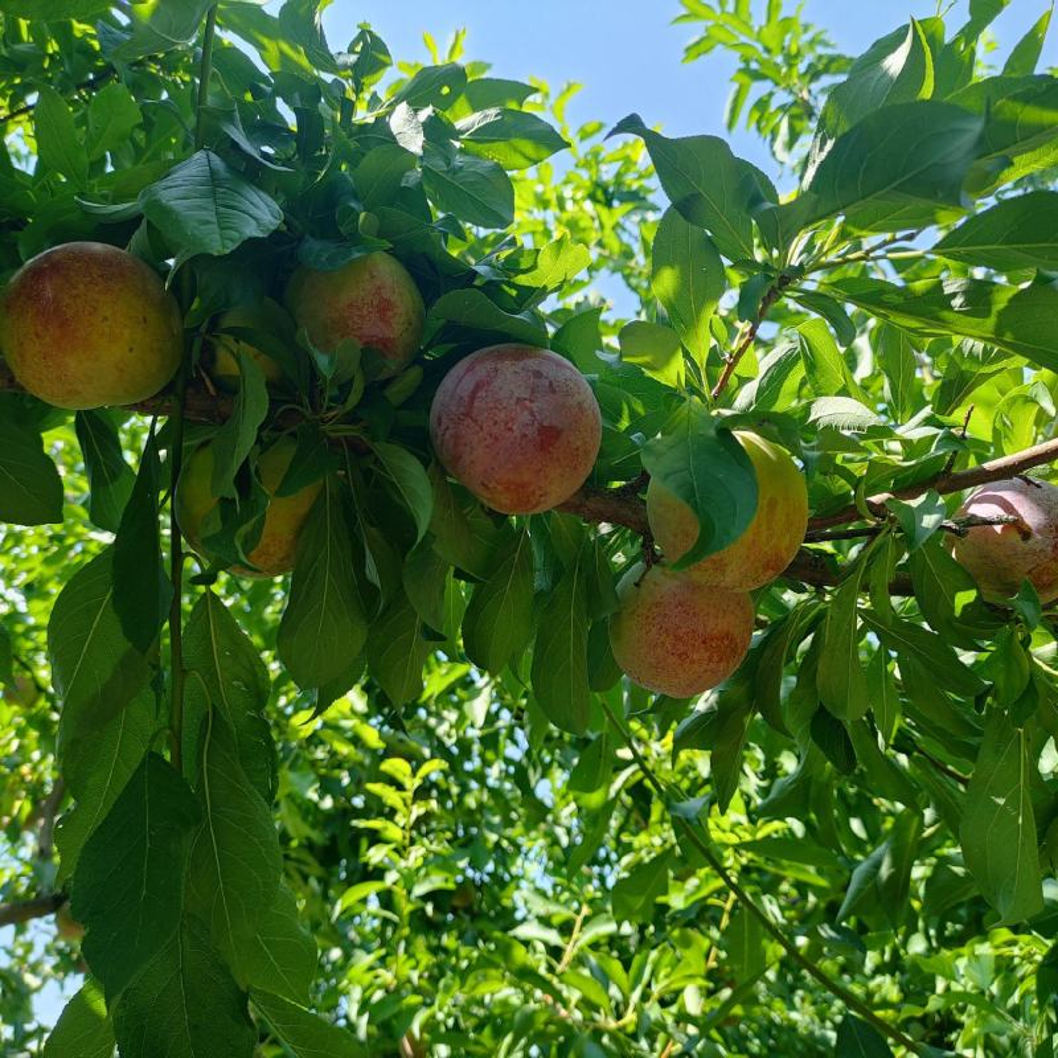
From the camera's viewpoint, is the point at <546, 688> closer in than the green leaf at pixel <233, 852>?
nope
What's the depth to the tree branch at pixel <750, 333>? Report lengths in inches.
19.7 in
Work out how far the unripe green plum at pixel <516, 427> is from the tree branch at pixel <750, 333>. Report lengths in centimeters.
9.3 cm
